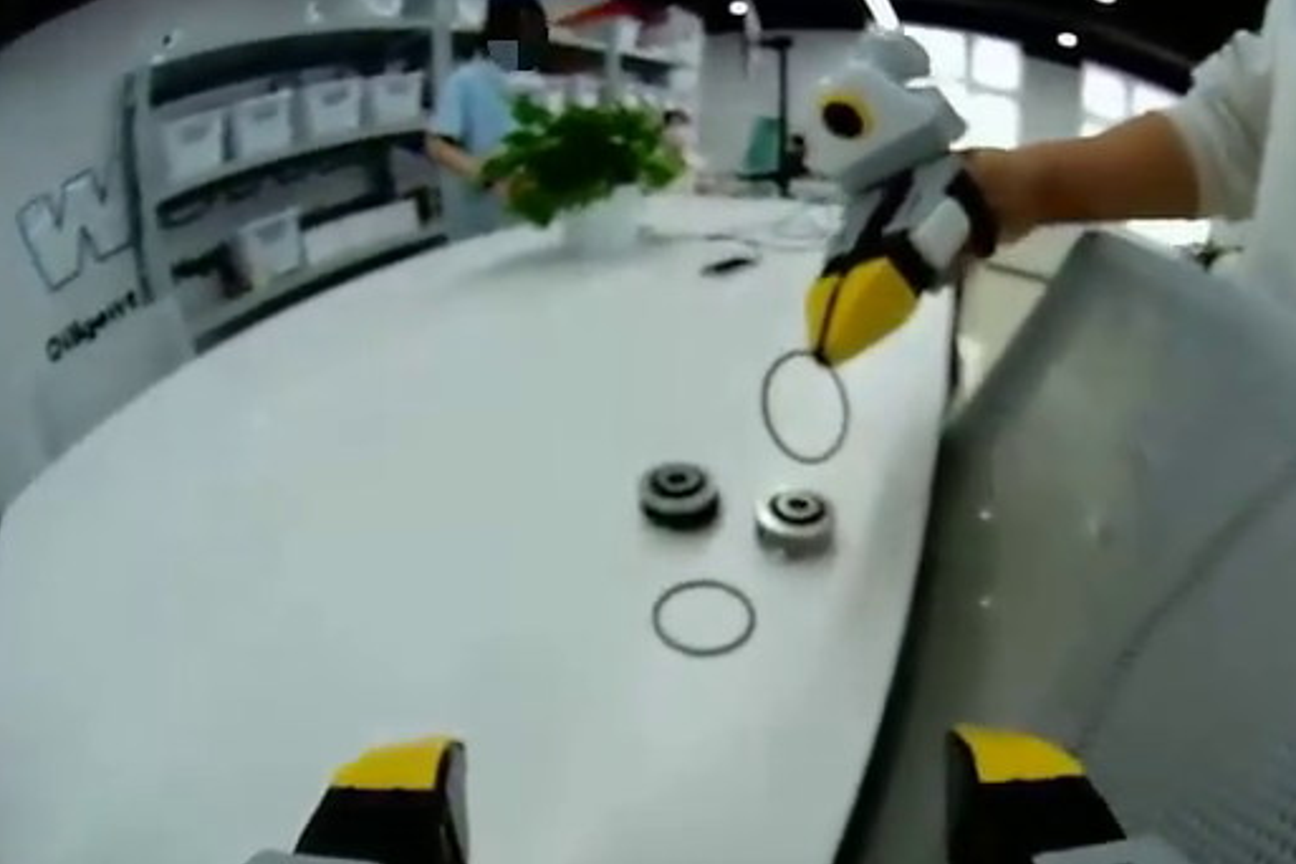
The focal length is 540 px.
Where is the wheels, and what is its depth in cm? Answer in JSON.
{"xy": [678, 493], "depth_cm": 27.5}
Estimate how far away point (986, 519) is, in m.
0.28
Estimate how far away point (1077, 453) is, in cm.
22.9
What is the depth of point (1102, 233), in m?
0.23
